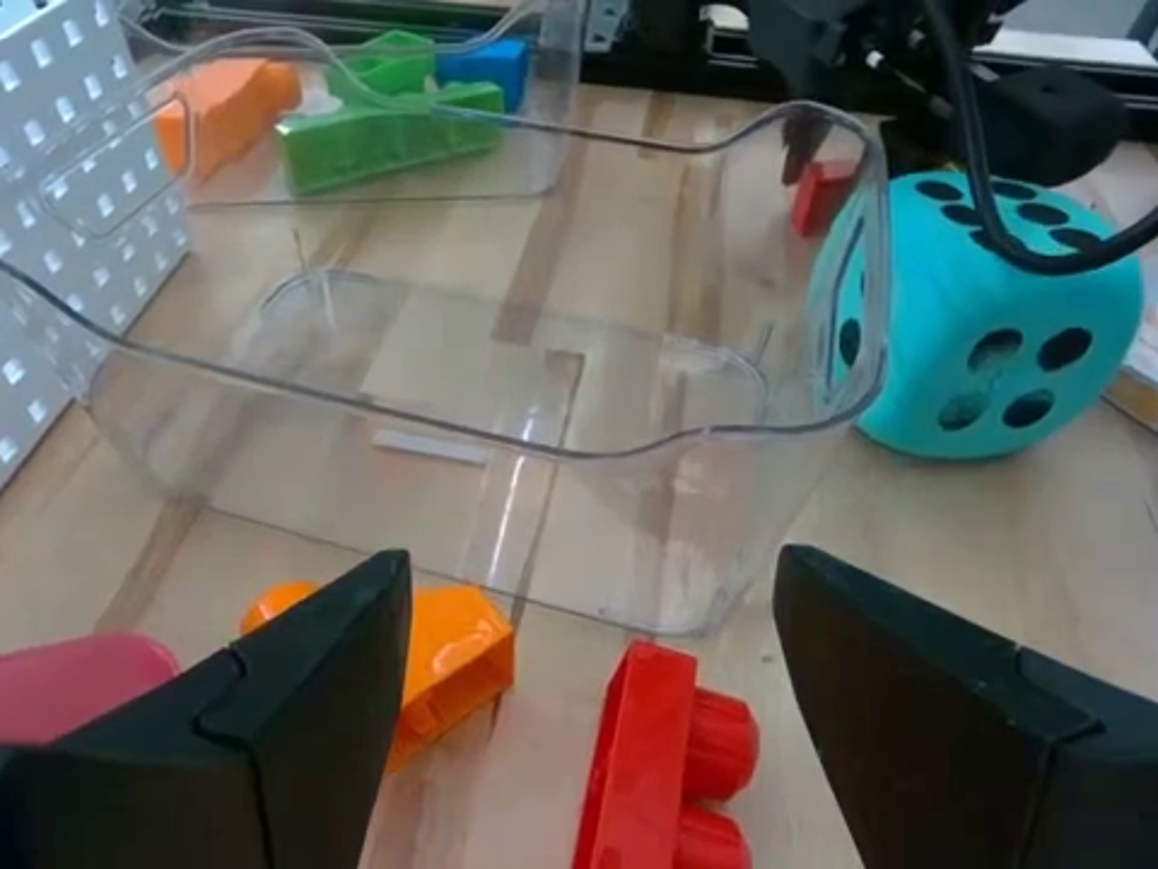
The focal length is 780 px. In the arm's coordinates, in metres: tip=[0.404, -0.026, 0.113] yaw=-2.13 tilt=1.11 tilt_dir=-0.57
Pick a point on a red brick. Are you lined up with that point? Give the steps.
Red brick: at (667, 761)
Going straight down, the gripper lands at: (556, 858)
Error right in the picture: about 0.026 m
Error up in the picture: about 0.013 m
Picture right, in the arm's axes = (cos(yaw), sin(yaw)) = (cos(-2.13), sin(-2.13)) = (-0.531, -0.848)
Picture up, in the arm's axes = (-sin(yaw), cos(yaw)) = (0.848, -0.531)
Move = error right * picture right + error up * picture up = 0.026 * (-0.531, -0.848) + 0.013 * (0.848, -0.531) = (-0.003, -0.029) m
New position = tip + move = (0.404, -0.026) + (-0.003, -0.029) = (0.401, -0.055) m
Length of the move = sqrt((-0.003)^2 + (-0.029)^2) = 0.029 m
Lined up (within 0.02 m)? 0.029 >= 0.02, so no
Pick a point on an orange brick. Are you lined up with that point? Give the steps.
Orange brick: at (437, 665)
Going straight down, the gripper lands at: (556, 858)
Error right in the picture: about -0.032 m
Error up in the picture: about 0.038 m
Picture right, in the arm's axes = (cos(yaw), sin(yaw)) = (cos(-2.13), sin(-2.13)) = (-0.531, -0.848)
Picture up, in the arm's axes = (-sin(yaw), cos(yaw)) = (0.848, -0.531)
Move = error right * picture right + error up * picture up = -0.032 * (-0.531, -0.848) + 0.038 * (0.848, -0.531) = (0.049, 0.007) m
New position = tip + move = (0.404, -0.026) + (0.049, 0.007) = (0.453, -0.019) m
Length of the move = sqrt(0.049^2 + 0.007^2) = 0.049 m
Lined up (within 0.02 m)? 0.049 >= 0.02, so no
